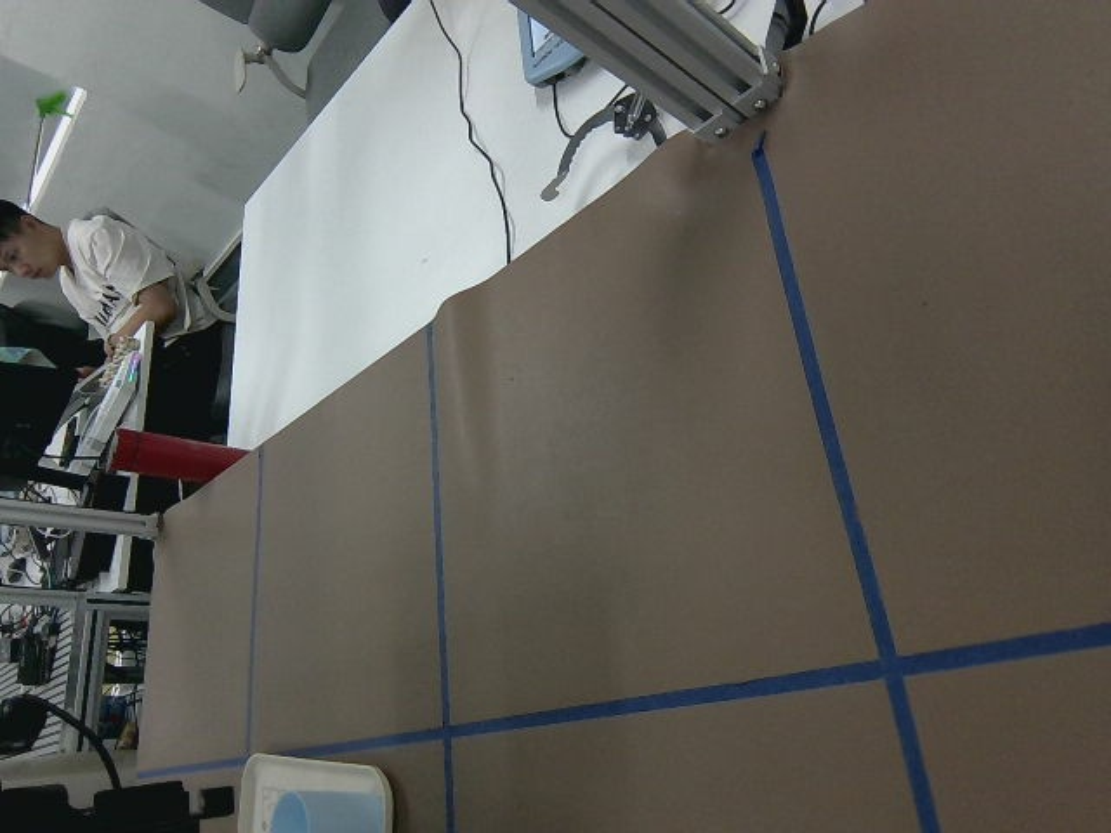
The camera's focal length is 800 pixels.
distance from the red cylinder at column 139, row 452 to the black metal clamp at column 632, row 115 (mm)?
around 887 mm
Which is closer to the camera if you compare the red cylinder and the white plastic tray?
the white plastic tray
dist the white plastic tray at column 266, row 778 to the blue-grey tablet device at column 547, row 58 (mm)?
around 866 mm
